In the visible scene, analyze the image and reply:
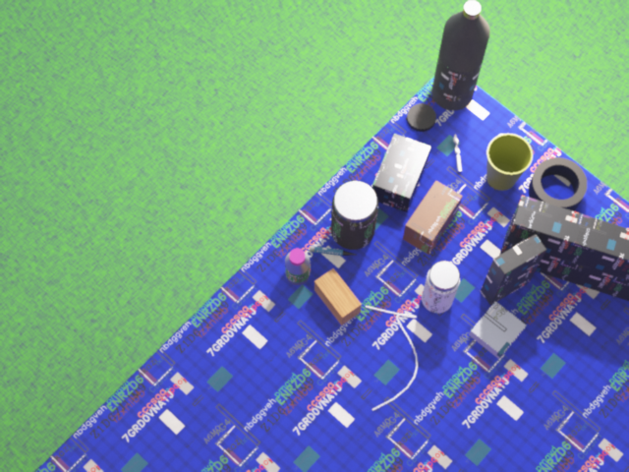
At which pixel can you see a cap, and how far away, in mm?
[421,117], 2301 mm

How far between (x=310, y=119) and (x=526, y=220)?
1.173m

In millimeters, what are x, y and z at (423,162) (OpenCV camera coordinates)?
(213, -144, 2198)

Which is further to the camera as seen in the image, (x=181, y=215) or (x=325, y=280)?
(x=181, y=215)

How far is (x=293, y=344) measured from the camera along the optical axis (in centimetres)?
213.0

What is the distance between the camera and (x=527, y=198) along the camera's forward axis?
205.0 cm

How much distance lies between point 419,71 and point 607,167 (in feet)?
1.920

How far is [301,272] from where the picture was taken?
2.114m

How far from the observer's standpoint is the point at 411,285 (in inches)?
85.66

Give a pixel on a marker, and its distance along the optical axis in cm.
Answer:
(330, 251), 219.0 cm

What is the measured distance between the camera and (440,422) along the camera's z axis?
207.4cm

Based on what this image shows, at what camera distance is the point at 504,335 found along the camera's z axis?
210.9 cm

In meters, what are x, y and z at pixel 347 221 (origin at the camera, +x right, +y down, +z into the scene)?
(0.061, -0.027, 2.084)

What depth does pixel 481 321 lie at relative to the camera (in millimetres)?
2120

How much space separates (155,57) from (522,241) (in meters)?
1.464

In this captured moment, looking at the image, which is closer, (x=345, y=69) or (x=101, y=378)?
(x=101, y=378)

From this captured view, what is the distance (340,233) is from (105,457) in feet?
1.978

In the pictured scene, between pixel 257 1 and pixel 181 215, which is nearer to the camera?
pixel 181 215

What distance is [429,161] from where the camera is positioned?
2277mm
